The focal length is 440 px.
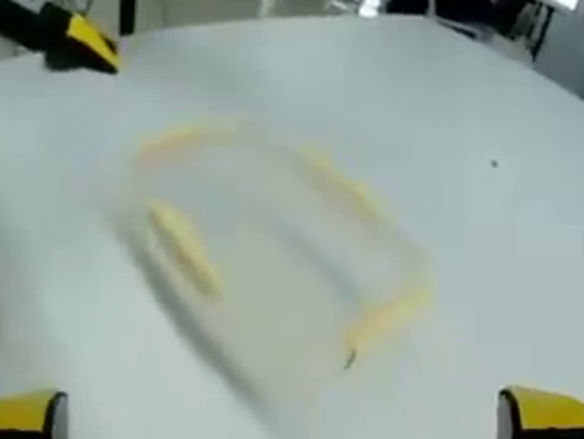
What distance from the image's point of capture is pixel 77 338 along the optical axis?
23.0 cm

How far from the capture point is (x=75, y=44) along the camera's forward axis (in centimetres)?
24.1

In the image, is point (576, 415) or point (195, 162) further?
point (195, 162)

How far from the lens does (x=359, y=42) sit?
77.3 centimetres

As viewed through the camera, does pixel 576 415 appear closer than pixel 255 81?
Yes

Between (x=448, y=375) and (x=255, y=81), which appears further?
(x=255, y=81)

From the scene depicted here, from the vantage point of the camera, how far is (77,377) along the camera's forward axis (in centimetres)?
21.2

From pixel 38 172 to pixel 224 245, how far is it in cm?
17.8

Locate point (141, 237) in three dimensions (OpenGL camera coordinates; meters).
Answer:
(-0.107, -0.014, -0.300)

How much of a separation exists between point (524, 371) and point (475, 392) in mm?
50

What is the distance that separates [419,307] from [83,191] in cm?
27.2

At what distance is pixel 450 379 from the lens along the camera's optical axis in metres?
0.26

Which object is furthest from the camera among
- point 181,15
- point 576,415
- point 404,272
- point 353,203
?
point 181,15

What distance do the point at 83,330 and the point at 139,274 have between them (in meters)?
0.06

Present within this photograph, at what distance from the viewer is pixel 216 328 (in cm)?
25.8

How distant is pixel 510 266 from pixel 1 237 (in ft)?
1.36

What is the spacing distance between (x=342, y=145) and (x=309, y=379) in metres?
0.27

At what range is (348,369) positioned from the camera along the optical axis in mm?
253

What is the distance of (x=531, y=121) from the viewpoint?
0.66m

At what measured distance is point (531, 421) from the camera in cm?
8.8

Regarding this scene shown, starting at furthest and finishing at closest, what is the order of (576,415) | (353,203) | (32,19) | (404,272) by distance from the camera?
(353,203) → (404,272) → (32,19) → (576,415)

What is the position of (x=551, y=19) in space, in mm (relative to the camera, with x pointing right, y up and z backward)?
(2113, 1557, -2809)

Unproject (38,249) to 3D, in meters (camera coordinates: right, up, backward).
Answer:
(-0.177, -0.024, -0.271)
